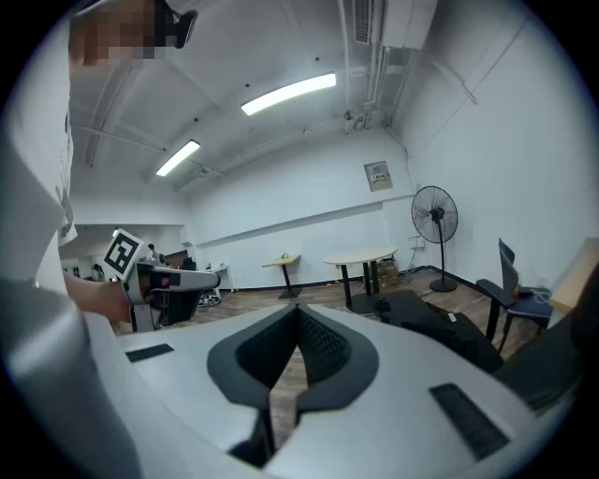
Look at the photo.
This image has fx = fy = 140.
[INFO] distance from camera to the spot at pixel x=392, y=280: 2.089 m.
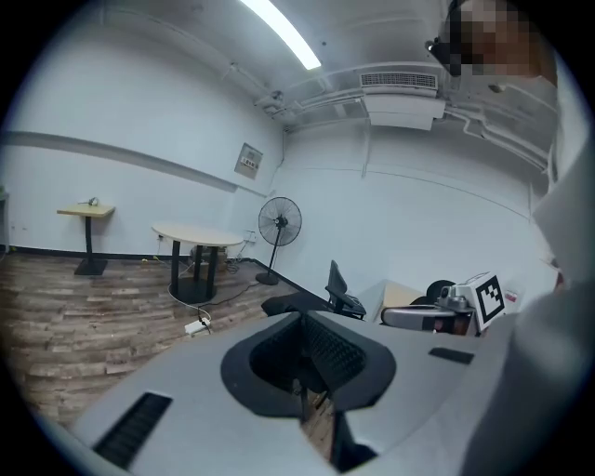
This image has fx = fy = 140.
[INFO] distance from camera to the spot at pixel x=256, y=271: 2.508 m.
